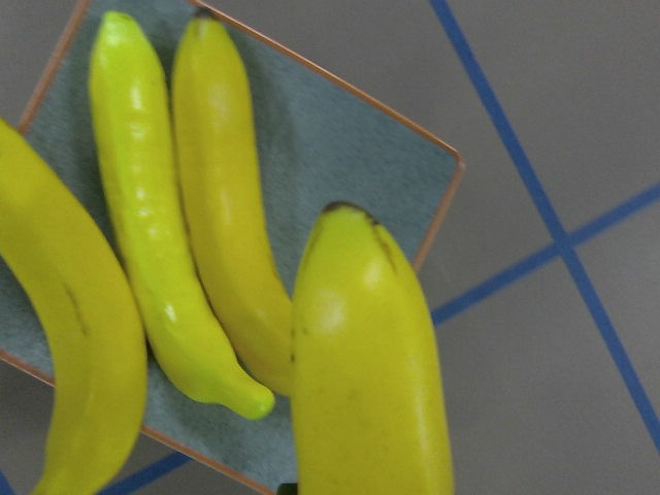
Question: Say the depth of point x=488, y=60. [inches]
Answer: Approx. 11.5 inches

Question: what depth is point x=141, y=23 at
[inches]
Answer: Approx. 10.2 inches

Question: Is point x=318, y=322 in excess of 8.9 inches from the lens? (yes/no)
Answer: No

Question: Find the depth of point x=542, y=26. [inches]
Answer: Approx. 11.4 inches

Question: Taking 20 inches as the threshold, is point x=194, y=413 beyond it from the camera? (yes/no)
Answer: No

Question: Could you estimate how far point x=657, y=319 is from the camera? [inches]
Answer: Approx. 10.8 inches

